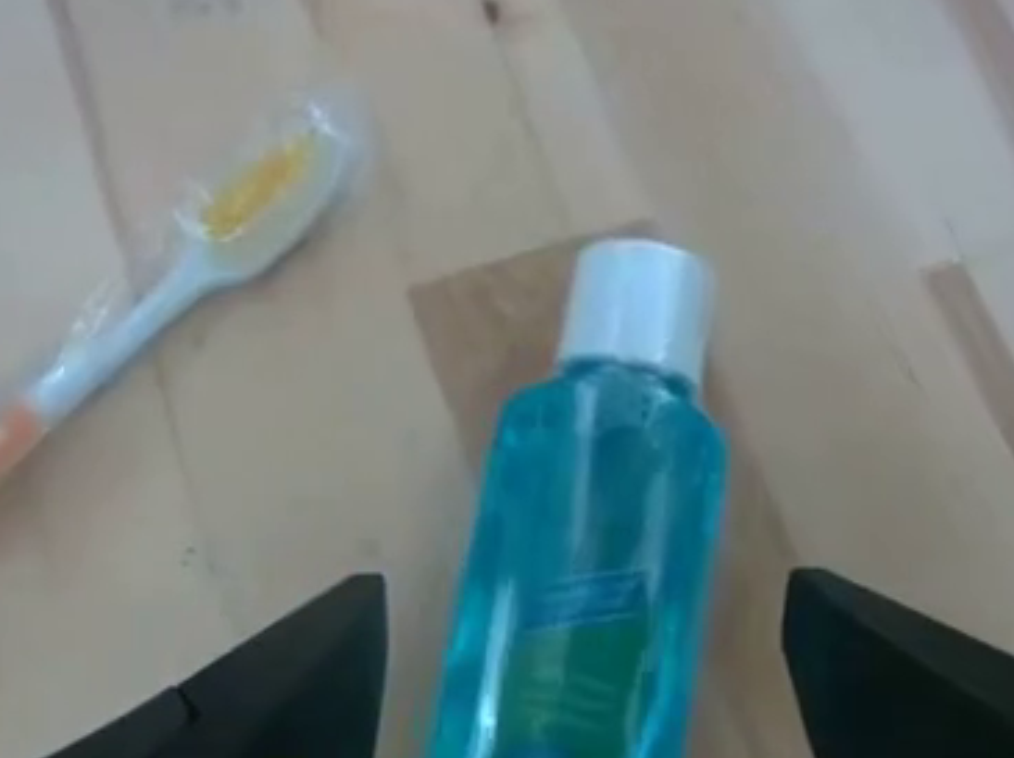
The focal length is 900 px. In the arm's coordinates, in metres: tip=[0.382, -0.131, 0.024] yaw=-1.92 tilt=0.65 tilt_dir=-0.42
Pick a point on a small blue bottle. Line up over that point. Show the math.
Small blue bottle: at (576, 631)
Spot straight below the gripper: (587, 612)
Error right in the picture ~ -0.002 m
Error up in the picture ~ -0.002 m
Picture right, in the arm's axes = (cos(yaw), sin(yaw)) = (cos(-1.92), sin(-1.92)) = (-0.342, -0.940)
Picture up, in the arm's axes = (-sin(yaw), cos(yaw)) = (0.940, -0.342)
Move = error right * picture right + error up * picture up = -0.002 * (-0.342, -0.940) + (-0.002) * (0.940, -0.342) = (-0.001, 0.003) m
New position = tip + move = (0.382, -0.131) + (-0.001, 0.003) = (0.381, -0.128) m
Length of the move = sqrt((-0.001)**2 + 0.003**2) = 0.003 m
Lined up to begin with (within 0.02 m)? 0.003 < 0.02, so yes
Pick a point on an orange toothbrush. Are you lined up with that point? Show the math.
Orange toothbrush: at (37, 426)
Spot straight below the gripper: (587, 612)
Error right in the picture ~ -0.082 m
Error up in the picture ~ 0.030 m
Picture right, in the arm's axes = (cos(yaw), sin(yaw)) = (cos(-1.92), sin(-1.92)) = (-0.342, -0.940)
Picture up, in the arm's axes = (-sin(yaw), cos(yaw)) = (0.940, -0.342)
Move = error right * picture right + error up * picture up = -0.082 * (-0.342, -0.940) + 0.030 * (0.940, -0.342) = (0.056, 0.067) m
New position = tip + move = (0.382, -0.131) + (0.056, 0.067) = (0.438, -0.064) m
Length of the move = sqrt(0.056**2 + 0.067**2) = 0.087 m
Lined up (within 0.02 m)? 0.087 >= 0.02, so no
